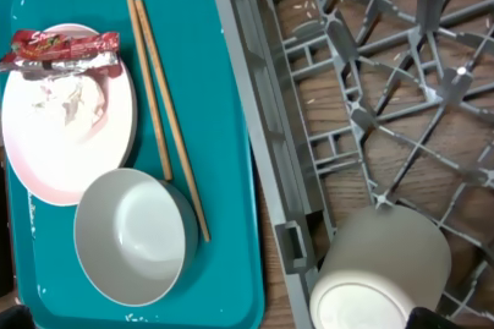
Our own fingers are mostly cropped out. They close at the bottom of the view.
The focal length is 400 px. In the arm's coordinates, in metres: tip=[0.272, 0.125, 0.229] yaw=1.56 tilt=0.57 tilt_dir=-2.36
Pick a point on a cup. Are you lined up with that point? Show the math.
Cup: at (380, 285)
Where the gripper would land: (340, 222)
Error right in the picture ≈ 0.031 m
Error up in the picture ≈ -0.020 m
Picture right, in the arm's axes = (cos(yaw), sin(yaw)) = (cos(1.56), sin(1.56)) = (0.011, 1.000)
Picture up, in the arm's axes = (-sin(yaw), cos(yaw)) = (-1.000, 0.011)
Move = error right · picture right + error up · picture up = 0.031 · (0.011, 1.000) + (-0.020) · (-1.000, 0.011) = (0.020, 0.031) m
Target = tip + move = (0.272, 0.125) + (0.020, 0.031) = (0.292, 0.156) m
Distance to move = √(0.020² + 0.031²) = 0.037 m
Lined up (within 0.02 m)? 0.037 ≥ 0.02, so no
